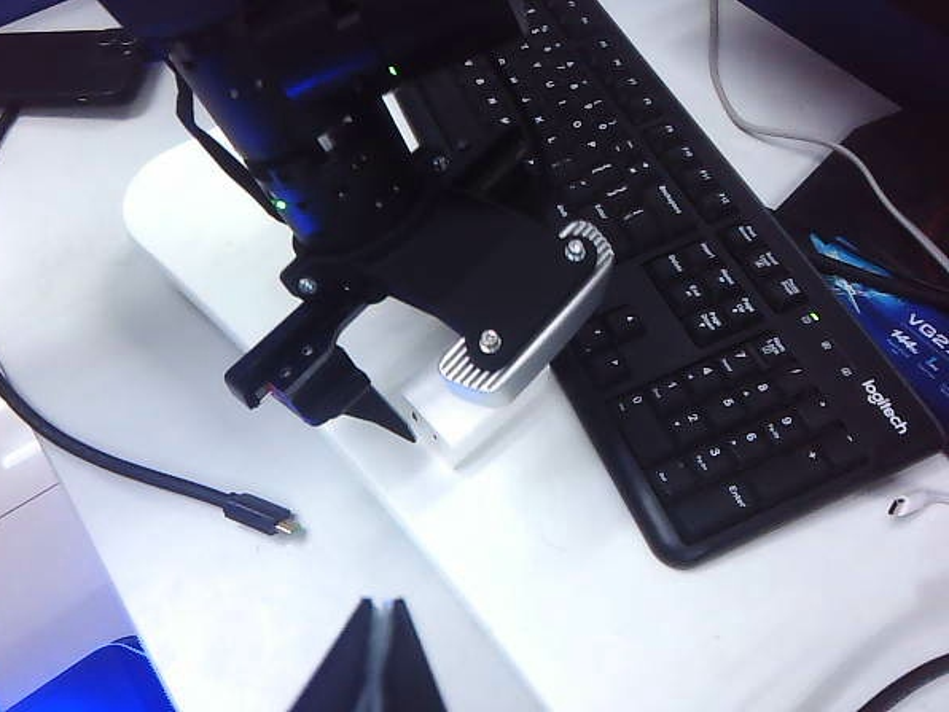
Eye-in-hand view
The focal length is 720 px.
For the keyboard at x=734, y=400, what's the left/right correction for the gripper? Round it. Tell me briefly. -> 14 centimetres to the right, approximately.
Distance the end effector must still advance to come level with the keyboard? Round it. Tell me briefly. -> 23 centimetres or so.
